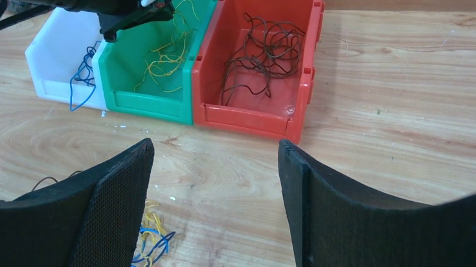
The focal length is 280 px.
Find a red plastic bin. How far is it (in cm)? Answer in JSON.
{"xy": [282, 2], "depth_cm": 34.1}
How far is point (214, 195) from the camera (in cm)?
30.9
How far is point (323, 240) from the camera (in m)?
0.08
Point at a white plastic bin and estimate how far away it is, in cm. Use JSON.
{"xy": [68, 33], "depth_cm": 41.0}
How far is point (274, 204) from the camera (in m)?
0.29
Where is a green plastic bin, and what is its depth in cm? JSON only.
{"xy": [139, 95], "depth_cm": 33.5}
